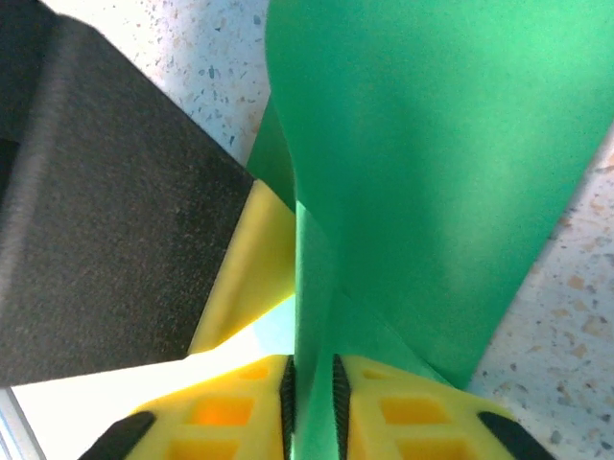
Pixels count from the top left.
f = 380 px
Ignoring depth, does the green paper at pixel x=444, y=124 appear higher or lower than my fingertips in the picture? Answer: higher
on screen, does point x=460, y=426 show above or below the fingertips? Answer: below
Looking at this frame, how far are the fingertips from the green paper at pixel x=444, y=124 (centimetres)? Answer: about 7.1 centimetres
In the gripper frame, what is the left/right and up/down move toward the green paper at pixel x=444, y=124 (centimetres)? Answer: 3.3 centimetres right, then 5.5 centimetres up
